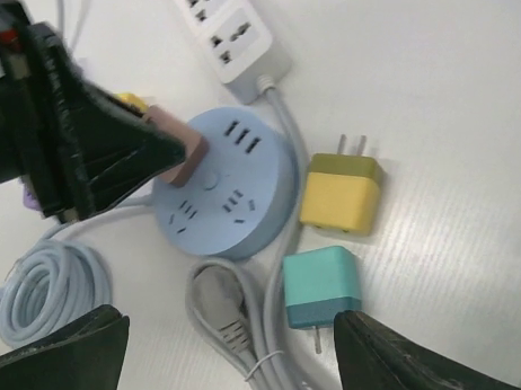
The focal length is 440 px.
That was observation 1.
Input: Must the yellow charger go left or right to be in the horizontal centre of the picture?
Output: left
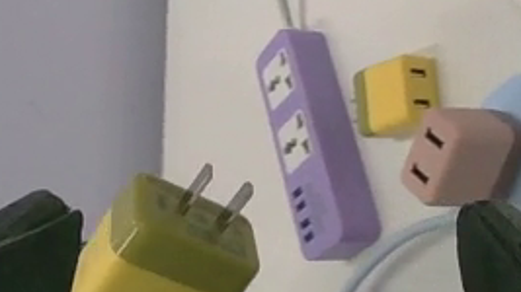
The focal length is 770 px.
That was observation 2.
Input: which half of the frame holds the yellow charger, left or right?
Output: left
